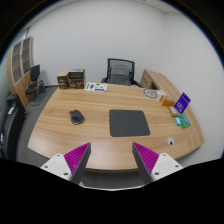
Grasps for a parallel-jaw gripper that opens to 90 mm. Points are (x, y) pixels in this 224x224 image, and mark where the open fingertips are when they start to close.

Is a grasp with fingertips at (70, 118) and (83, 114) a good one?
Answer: Yes

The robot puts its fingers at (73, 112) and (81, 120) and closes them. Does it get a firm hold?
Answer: No

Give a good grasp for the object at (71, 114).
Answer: [[70, 118], [83, 114]]

